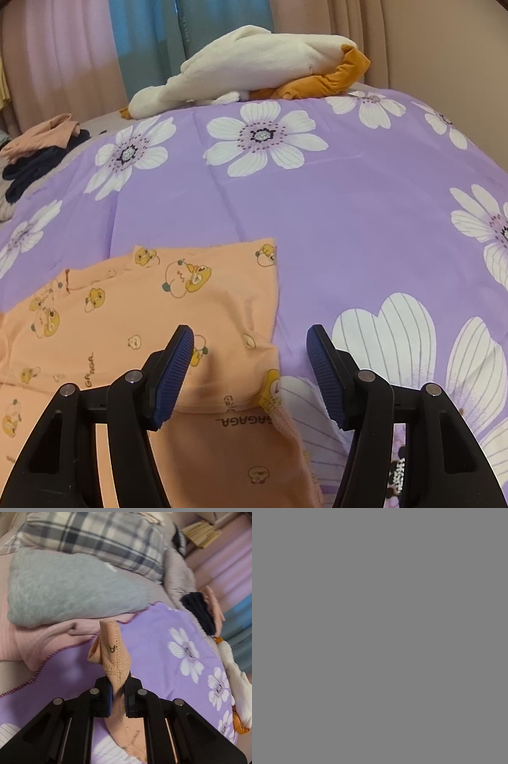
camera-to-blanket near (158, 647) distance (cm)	28.7
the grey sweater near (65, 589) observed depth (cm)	10.2
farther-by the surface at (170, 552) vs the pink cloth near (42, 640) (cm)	42.9
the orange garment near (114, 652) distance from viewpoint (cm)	9.0
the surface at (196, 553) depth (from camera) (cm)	94.1
